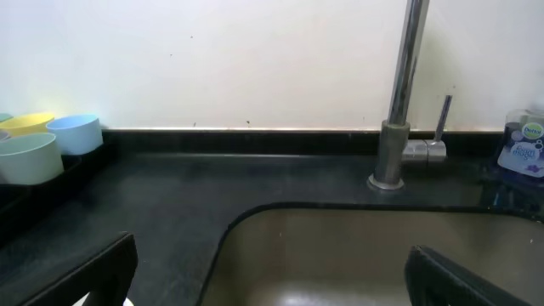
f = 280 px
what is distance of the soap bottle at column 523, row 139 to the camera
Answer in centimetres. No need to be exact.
39 cm
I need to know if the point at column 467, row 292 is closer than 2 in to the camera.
No
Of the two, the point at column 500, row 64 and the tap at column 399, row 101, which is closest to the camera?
The tap at column 399, row 101
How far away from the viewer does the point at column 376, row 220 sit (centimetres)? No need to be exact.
37 cm
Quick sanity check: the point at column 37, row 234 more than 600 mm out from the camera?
No
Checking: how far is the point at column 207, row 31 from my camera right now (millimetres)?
446 mm
